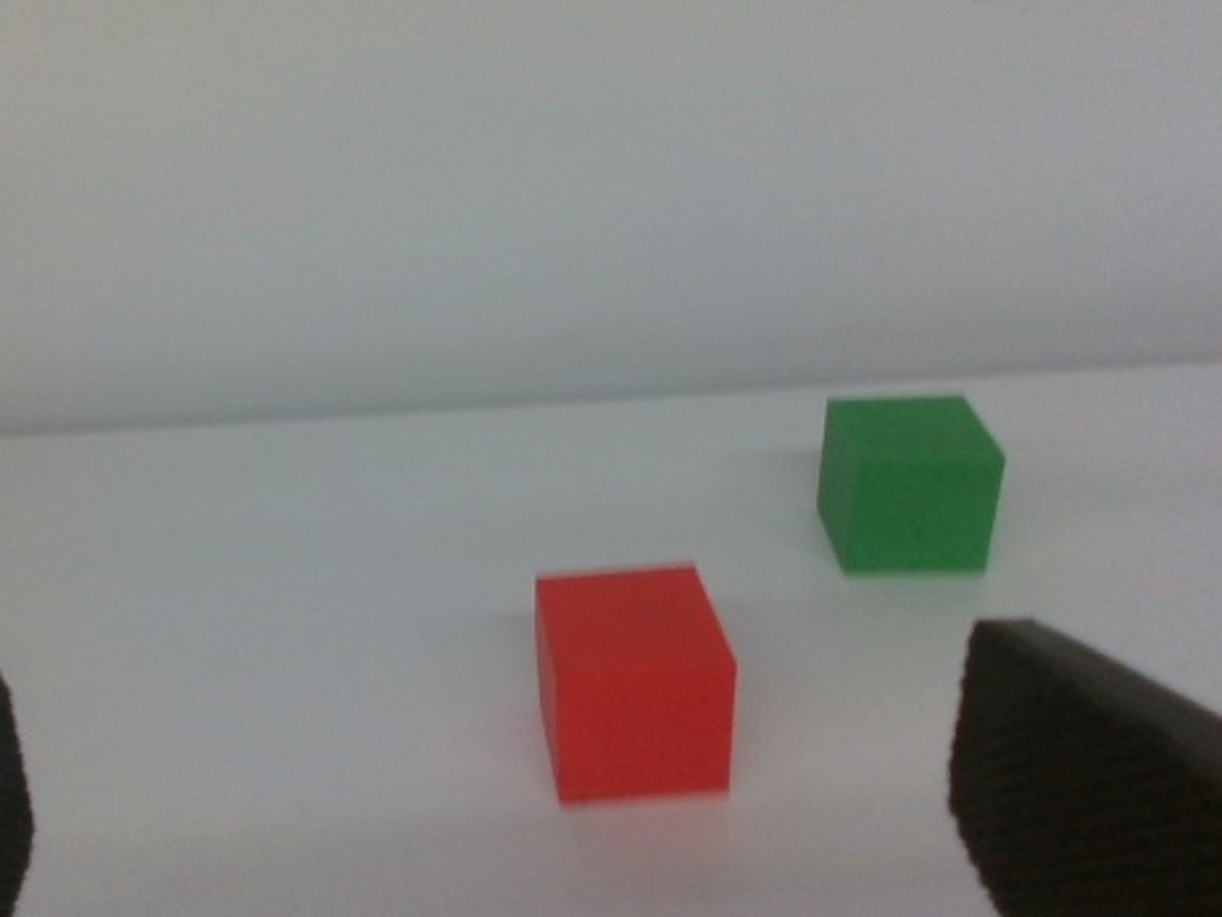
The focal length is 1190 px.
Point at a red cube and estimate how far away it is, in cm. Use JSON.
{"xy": [633, 681], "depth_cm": 33.3}
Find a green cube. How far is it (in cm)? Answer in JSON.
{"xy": [909, 483], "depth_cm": 43.1}
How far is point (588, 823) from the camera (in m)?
0.349
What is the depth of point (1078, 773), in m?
0.098
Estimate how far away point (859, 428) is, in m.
0.453
